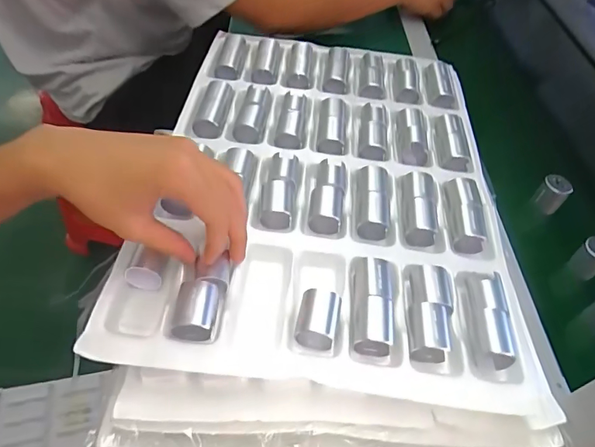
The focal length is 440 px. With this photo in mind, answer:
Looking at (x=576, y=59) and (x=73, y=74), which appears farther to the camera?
(x=576, y=59)

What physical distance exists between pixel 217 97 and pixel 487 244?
306 mm

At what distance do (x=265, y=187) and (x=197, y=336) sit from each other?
0.485 feet

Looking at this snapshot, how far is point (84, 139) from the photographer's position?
289 millimetres

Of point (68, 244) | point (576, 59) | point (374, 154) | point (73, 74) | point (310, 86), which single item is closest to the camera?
point (374, 154)

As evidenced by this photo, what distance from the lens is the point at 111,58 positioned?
2.427 feet

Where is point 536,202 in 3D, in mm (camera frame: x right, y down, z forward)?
(277, -25, 505)

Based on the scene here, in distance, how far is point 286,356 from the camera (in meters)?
0.304

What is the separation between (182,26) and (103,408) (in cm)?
78.8

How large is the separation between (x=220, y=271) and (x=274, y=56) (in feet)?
1.055

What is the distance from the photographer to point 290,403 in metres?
0.306

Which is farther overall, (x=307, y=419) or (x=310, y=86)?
(x=310, y=86)

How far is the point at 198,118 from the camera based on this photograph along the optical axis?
0.442 metres

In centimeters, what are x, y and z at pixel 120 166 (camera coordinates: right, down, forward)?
(-11.0, -3.5, 27.1)

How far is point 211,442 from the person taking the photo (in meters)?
0.302

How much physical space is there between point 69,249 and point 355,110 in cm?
98.7

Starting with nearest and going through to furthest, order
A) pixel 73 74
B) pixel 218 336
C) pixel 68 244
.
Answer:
1. pixel 218 336
2. pixel 73 74
3. pixel 68 244

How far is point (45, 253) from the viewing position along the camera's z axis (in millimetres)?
1181

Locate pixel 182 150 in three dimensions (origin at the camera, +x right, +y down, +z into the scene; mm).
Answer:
(-76, -48, 289)

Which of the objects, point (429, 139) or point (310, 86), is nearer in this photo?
point (429, 139)

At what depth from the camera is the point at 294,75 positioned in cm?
51.2

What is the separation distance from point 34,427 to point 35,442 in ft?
0.100

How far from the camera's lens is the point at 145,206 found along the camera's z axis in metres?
0.288
